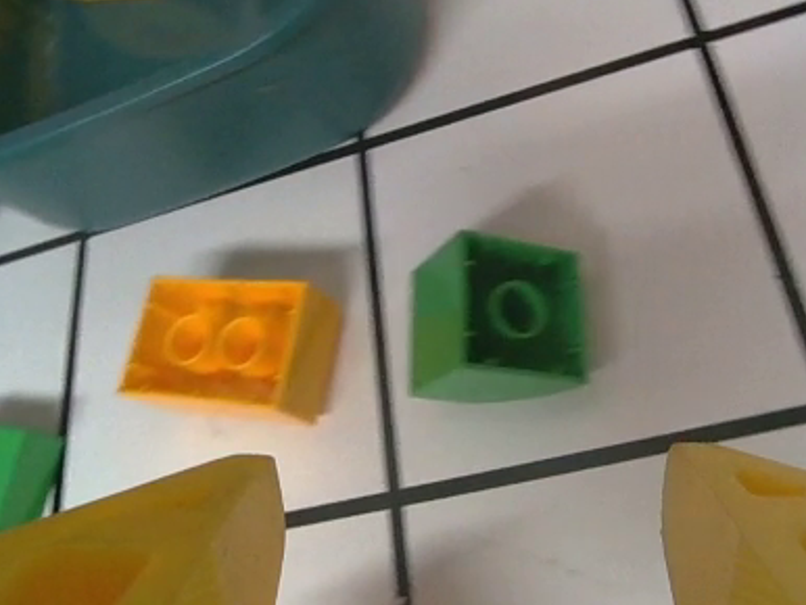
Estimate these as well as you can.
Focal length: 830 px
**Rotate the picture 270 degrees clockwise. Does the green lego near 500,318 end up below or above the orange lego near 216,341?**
Above

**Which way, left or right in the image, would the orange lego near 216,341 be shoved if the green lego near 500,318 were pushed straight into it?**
Left

